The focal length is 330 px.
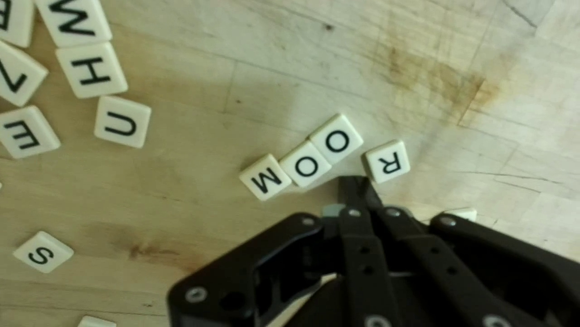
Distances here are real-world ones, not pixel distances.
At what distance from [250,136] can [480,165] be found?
0.402ft

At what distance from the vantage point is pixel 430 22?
136 mm

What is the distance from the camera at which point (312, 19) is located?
12.9cm

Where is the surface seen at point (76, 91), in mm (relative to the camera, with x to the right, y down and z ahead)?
(-82, -28, 126)

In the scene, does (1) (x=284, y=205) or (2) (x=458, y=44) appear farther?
(1) (x=284, y=205)

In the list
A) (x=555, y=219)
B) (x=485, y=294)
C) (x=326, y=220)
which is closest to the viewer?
(x=485, y=294)

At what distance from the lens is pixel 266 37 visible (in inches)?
5.12

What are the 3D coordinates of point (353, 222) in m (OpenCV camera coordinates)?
(0.022, 0.021, 0.121)

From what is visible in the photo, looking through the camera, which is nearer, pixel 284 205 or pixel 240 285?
pixel 240 285

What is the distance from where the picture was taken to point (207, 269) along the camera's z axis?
95mm

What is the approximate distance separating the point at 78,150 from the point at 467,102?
0.576 feet

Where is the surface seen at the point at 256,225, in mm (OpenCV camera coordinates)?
(-19, 32, 176)

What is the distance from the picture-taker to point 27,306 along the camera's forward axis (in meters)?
0.18

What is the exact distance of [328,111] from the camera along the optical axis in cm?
14.9

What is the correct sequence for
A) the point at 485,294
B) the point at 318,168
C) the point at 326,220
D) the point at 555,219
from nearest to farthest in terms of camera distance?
the point at 485,294 → the point at 326,220 → the point at 318,168 → the point at 555,219

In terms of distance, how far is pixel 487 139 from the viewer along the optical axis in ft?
0.55

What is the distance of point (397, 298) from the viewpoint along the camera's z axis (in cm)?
8.7

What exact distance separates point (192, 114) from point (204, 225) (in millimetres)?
61

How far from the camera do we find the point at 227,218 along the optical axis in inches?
6.72

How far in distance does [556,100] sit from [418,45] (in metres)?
0.08

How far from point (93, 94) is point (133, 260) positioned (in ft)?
0.30

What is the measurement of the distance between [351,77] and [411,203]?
8.2 cm

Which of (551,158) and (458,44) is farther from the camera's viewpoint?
(551,158)
